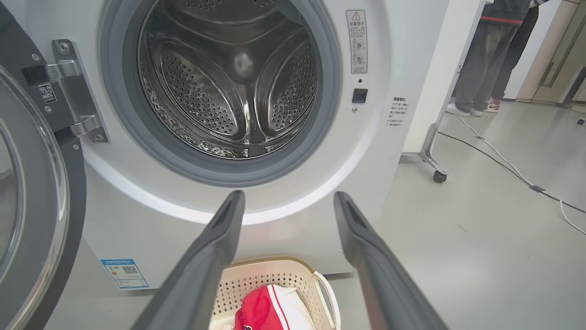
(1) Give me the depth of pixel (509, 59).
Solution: 57.4 inches
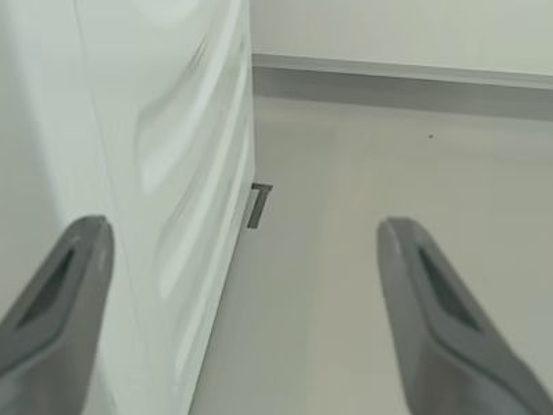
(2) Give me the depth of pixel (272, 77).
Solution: 40.4 inches
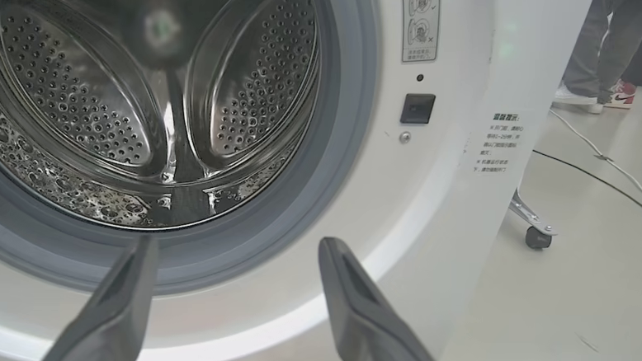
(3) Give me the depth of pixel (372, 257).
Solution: 13.3 inches
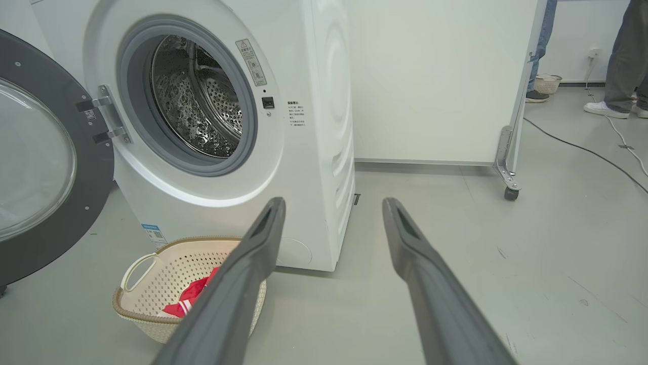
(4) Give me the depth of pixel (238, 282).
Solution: 2.7 inches
